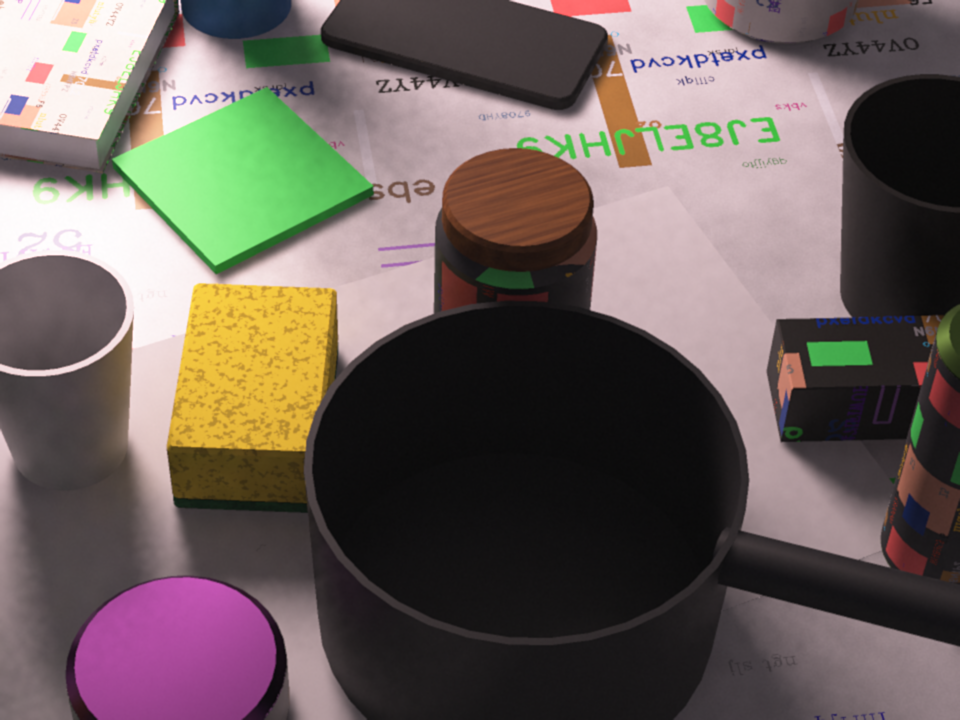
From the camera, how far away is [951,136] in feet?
3.172

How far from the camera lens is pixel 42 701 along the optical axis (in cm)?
82.7

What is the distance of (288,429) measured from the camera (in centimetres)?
87.3

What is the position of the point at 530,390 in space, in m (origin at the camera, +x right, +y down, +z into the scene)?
(0.022, 0.013, 0.886)

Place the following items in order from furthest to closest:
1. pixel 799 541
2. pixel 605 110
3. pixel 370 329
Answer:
pixel 605 110
pixel 370 329
pixel 799 541

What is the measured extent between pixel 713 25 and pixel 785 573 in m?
0.450

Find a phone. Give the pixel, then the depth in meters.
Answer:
[474, 44], 1.098 meters

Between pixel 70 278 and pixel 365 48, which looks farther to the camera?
pixel 365 48

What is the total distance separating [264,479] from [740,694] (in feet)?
0.711

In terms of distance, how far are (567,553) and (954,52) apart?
0.407m

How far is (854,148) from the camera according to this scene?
3.108ft

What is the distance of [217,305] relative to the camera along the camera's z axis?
921 mm

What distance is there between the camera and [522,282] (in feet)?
2.802

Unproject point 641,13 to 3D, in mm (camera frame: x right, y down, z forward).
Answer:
(88, -189, 1133)

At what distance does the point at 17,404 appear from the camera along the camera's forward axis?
0.848 meters

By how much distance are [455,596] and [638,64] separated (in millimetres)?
364

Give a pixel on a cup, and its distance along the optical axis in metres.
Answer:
(78, 400), 0.848 metres

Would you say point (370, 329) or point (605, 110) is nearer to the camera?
point (370, 329)

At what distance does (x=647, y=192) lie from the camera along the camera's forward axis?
103.7 centimetres
